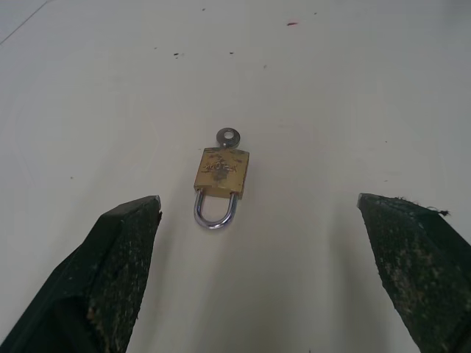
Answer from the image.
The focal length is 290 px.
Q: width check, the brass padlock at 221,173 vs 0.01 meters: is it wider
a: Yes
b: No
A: a
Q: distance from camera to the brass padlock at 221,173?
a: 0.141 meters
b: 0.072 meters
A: a
